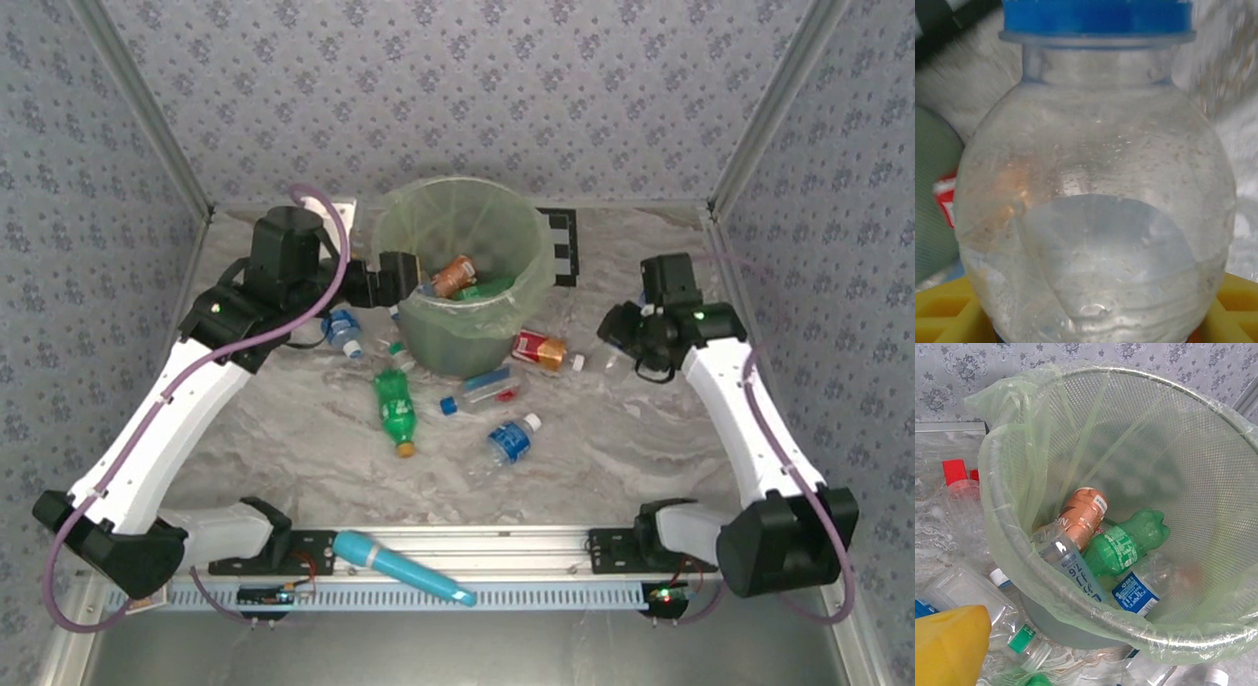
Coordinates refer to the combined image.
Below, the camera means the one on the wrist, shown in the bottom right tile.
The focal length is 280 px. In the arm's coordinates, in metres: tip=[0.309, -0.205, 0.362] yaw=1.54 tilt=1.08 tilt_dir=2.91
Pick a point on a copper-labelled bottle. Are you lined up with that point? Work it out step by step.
Copper-labelled bottle: pixel (1081, 512)
Where the gripper would land if it went straight down: (1043, 679)
Offset right in the image ≈ 0.012 m
Offset up in the image ≈ 0.192 m
Image right, in the arm's axes = (cos(yaw), sin(yaw)) = (cos(1.54), sin(1.54)) = (0.031, 1.000)
Image up, in the arm's axes = (-sin(yaw), cos(yaw)) = (-1.000, 0.031)
Move = offset right × image right + offset up × image up = 0.012 × (0.031, 1.000) + 0.192 × (-1.000, 0.031) = (-0.192, 0.018) m
New position = tip + move = (0.309, -0.205) + (-0.192, 0.018) = (0.117, -0.187) m
Distance to move = √((-0.192)² + 0.018²) = 0.193 m
Lined up (within 0.02 m)? 0.193 ≥ 0.02, so no
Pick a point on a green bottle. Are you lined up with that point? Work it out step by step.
Green bottle: pixel (1123, 548)
Where the gripper would land if it went straight down: (1043, 679)
Offset right in the image ≈ 0.072 m
Offset up in the image ≈ 0.148 m
Image right, in the arm's axes = (cos(yaw), sin(yaw)) = (cos(1.54), sin(1.54)) = (0.031, 1.000)
Image up, in the arm's axes = (-sin(yaw), cos(yaw)) = (-1.000, 0.031)
Move = offset right × image right + offset up × image up = 0.072 × (0.031, 1.000) + 0.148 × (-1.000, 0.031) = (-0.146, 0.077) m
New position = tip + move = (0.309, -0.205) + (-0.146, 0.077) = (0.163, -0.128) m
Distance to move = √((-0.146)² + 0.077²) = 0.165 m
Lined up (within 0.02 m)? 0.165 ≥ 0.02, so no
